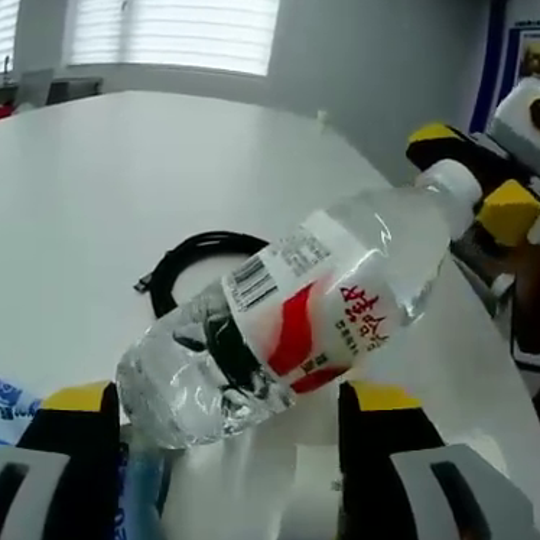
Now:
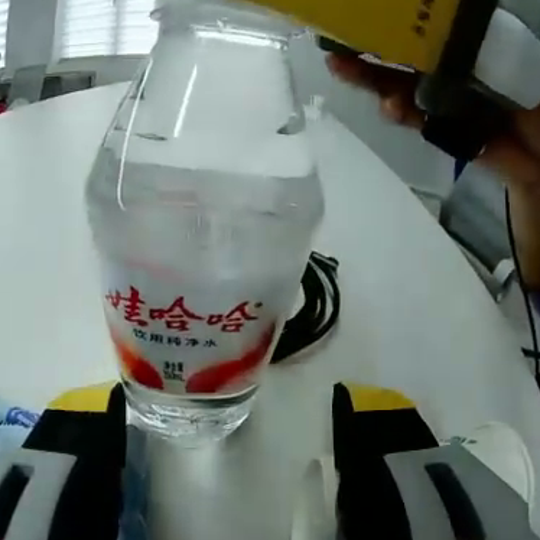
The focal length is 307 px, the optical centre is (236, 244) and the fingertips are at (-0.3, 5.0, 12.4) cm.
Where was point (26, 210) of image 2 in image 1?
[32, 211]
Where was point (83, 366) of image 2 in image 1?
[100, 359]
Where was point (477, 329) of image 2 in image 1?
[473, 341]
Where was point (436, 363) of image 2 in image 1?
[432, 372]
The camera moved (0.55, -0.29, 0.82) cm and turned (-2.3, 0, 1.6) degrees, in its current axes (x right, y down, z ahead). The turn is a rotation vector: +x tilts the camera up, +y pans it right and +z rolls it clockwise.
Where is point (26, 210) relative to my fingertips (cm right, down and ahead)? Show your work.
Match in image 1: (32, 211)
Lens distortion: too large to triangulate
Depth ≈ 26.3 cm
Right of the camera ≈ -21.8 cm
Down from the camera ≈ -3.5 cm
Offset = (right, down, depth) - fingertips = (-21.8, -3.5, 26.3) - (-0.3, 5.0, 12.4) = (-21.5, -8.5, 13.9) cm
Between the fingers? no
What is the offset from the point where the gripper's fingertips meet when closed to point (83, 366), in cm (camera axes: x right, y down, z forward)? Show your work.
Match in image 1: (100, 359)
Lens distortion: too large to triangulate
Depth ≈ 14.4 cm
Right of the camera ≈ -8.5 cm
Down from the camera ≈ 6.7 cm
Offset = (right, down, depth) - fingertips = (-8.5, 6.7, 14.4) - (-0.3, 5.0, 12.4) = (-8.2, 1.7, 2.0) cm
Between the fingers? no
